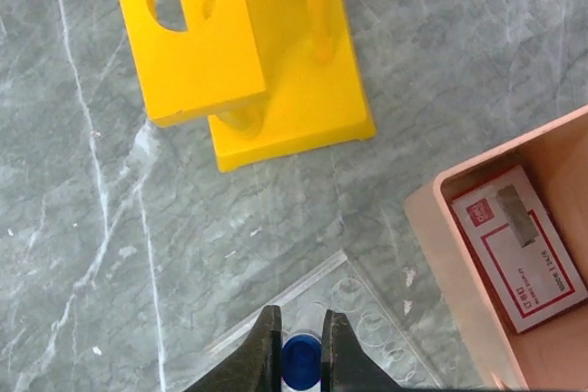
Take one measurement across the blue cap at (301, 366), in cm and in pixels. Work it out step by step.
Physical size: about 1.5 cm
Edges: (301, 334), (301, 390)
Apparent size = 390 - 334 = 56 px
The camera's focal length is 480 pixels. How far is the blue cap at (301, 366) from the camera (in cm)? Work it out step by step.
Distance from the camera = focal length * physical size / apparent size = 480 * 1.5 / 56 = 12.9 cm
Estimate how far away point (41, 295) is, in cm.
24.8
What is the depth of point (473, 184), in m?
0.225
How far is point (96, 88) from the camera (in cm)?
24.1
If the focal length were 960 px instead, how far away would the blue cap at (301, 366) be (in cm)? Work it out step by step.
Distance from the camera = focal length * physical size / apparent size = 960 * 1.5 / 56 = 25.7 cm
